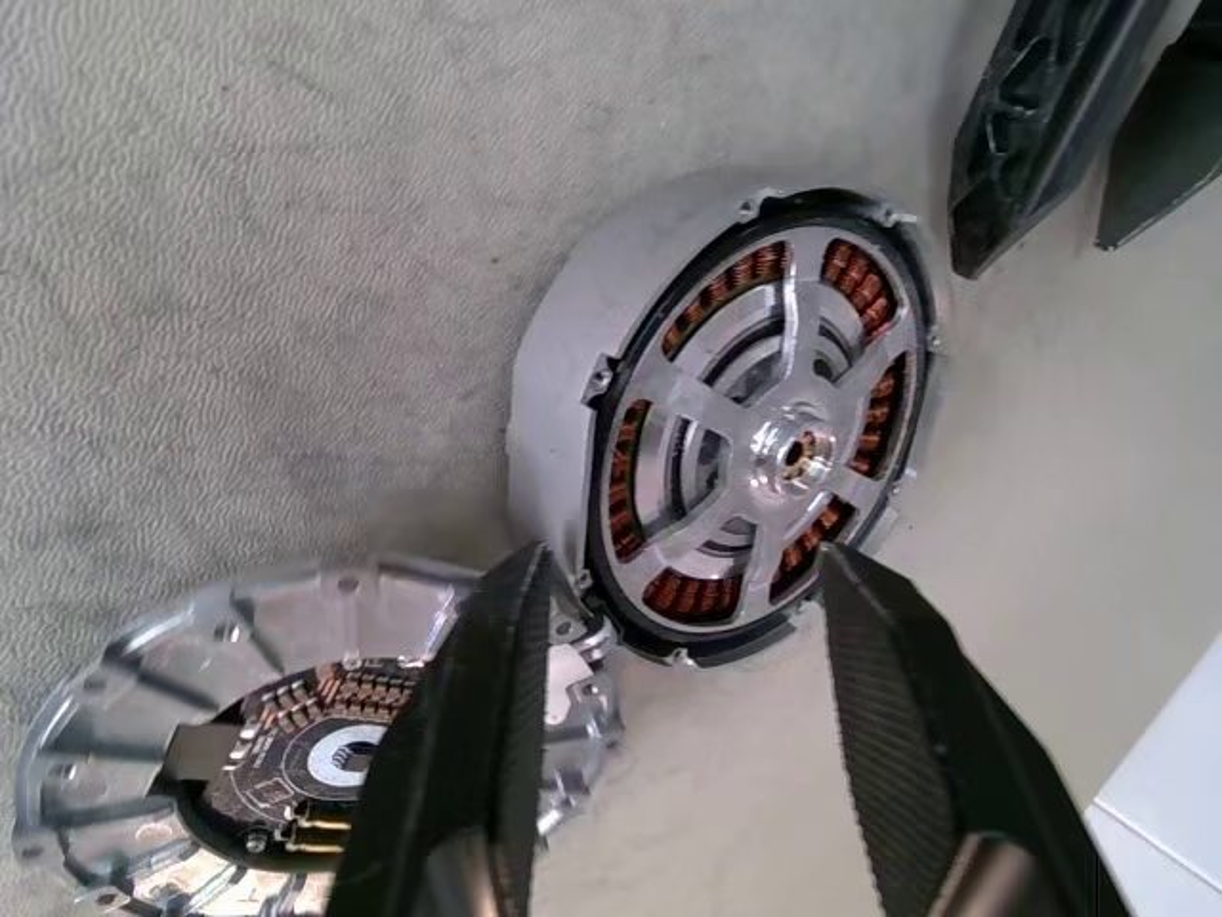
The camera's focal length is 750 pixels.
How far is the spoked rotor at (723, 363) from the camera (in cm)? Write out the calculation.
Physical size ≈ 9.0 cm
Opposite edges: (690, 664), (745, 176)
Apparent size = √((745 − 690)² + (664 − 176)²) = 491 px
Distance = focal length × physical size ÷ apparent size = 750 × 9.0 ÷ 491 = 13.7 cm
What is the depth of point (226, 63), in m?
0.09
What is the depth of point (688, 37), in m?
0.12
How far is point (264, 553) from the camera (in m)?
0.11
